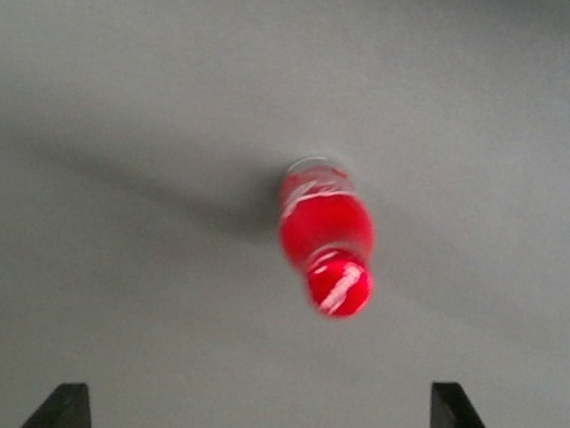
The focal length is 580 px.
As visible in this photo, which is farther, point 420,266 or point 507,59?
point 420,266

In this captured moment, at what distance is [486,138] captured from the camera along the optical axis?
403 mm

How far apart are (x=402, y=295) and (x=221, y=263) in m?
0.136

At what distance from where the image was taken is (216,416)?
17.78 inches

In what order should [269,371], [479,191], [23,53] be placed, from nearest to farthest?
[23,53] < [479,191] < [269,371]

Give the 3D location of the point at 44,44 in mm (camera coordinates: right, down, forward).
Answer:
(-160, -113, 381)

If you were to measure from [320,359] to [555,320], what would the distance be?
182 mm

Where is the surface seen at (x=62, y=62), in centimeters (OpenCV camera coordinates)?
(-14.9, -10.2, 38.4)

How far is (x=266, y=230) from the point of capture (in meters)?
0.417

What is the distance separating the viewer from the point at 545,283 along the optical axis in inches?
17.01

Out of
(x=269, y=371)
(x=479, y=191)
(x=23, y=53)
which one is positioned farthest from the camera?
(x=269, y=371)

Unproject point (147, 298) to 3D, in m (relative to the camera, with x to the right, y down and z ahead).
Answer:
(-0.100, 0.061, 0.426)

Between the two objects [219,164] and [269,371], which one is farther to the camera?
[269,371]

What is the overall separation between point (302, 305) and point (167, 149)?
0.150 m

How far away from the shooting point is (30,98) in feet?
1.276

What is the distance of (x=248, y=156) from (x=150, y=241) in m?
0.093

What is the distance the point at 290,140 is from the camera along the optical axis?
40.0 centimetres

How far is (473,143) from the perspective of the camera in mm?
403

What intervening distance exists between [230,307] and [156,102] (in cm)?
15.6

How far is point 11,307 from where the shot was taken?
1.392 ft

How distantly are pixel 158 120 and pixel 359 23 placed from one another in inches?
5.95

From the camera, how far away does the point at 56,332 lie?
0.431 metres

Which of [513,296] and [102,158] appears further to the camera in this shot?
[513,296]
